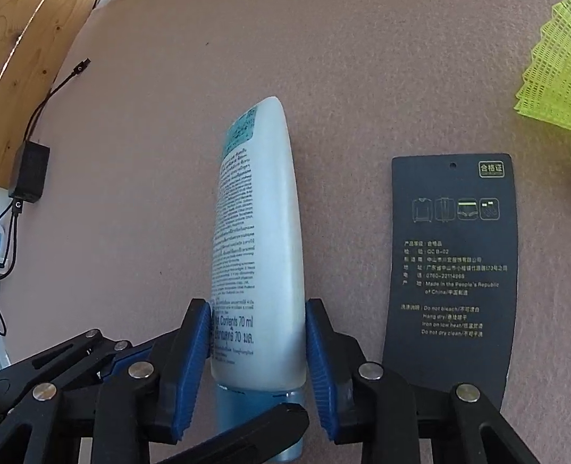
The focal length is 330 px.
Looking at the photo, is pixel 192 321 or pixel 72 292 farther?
pixel 72 292

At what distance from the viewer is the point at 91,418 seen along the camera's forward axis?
5.9 centimetres

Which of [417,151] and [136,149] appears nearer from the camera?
[417,151]

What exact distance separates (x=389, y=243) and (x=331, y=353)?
5.3cm

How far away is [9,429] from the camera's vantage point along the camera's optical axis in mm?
43

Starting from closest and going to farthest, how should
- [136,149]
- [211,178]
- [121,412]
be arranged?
1. [121,412]
2. [211,178]
3. [136,149]

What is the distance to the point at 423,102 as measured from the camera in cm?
12.3

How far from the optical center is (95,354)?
120 mm

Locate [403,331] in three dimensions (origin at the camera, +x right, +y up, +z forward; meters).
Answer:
(0.045, -0.037, 0.114)

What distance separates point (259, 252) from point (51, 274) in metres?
0.267

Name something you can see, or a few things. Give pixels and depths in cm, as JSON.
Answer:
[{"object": "translucent blue cap", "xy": [248, 407], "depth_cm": 10.2}]

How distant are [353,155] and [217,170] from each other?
75mm

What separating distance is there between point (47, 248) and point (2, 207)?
21.5 centimetres

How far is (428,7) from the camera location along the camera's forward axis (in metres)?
0.126

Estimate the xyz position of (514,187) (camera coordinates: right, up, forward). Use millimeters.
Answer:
(86, 16, 100)

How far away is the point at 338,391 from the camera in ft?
0.241

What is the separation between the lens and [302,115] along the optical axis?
15.2cm

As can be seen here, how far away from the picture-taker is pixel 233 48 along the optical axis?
7.32 inches
